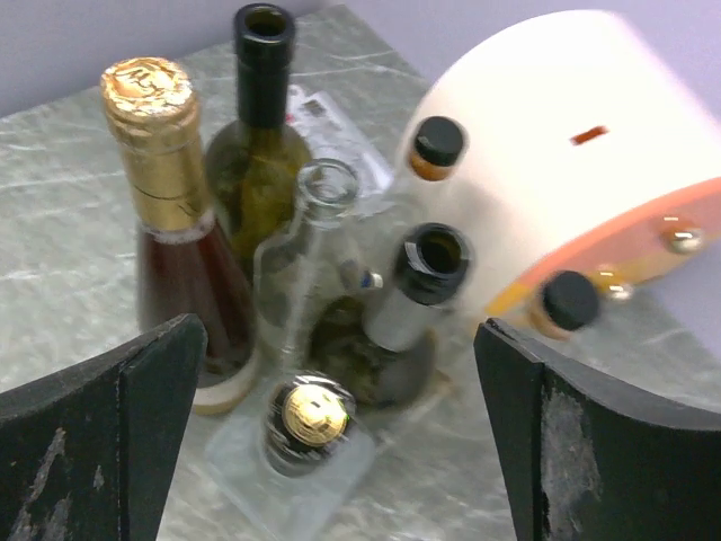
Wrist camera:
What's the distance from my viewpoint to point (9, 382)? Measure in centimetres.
The camera is separated from point (9, 382) by 39.3 cm.

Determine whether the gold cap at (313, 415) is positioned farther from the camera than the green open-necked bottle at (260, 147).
no

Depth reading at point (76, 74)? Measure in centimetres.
From where the picture was taken, point (76, 74) is about 54.8 cm away.

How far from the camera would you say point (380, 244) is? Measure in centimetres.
From the viewpoint of this photo, point (380, 244) is 32.7 cm away.

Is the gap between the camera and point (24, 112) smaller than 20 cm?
no

